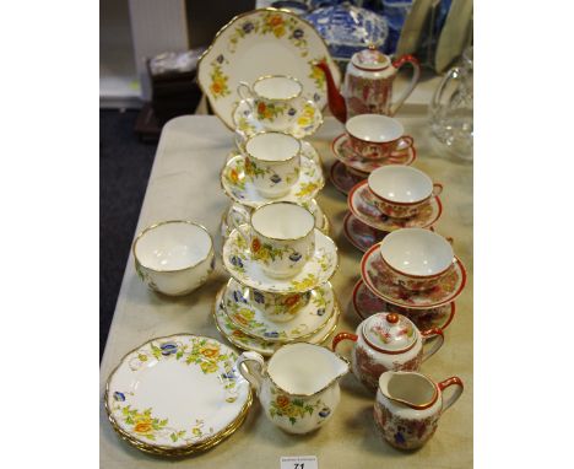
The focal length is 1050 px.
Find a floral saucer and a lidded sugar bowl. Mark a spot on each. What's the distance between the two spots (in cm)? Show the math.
Floral saucer: at (177, 394), depth ≈ 123.2 cm
Lidded sugar bowl: at (388, 346), depth ≈ 120.6 cm
Offset across the image ≈ 25.2 cm
Depth offset = 123.2 - 120.6 = 2.6 cm
Distance = sqrt(offset across the image^2 + depth offset^2) = sqrt(25.2^2 + 2.6^2) = 25.3 cm
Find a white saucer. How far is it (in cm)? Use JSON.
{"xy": [256, 343], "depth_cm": 128.8}
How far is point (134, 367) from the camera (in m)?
1.260
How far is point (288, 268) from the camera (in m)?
1.247
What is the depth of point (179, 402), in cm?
122.3
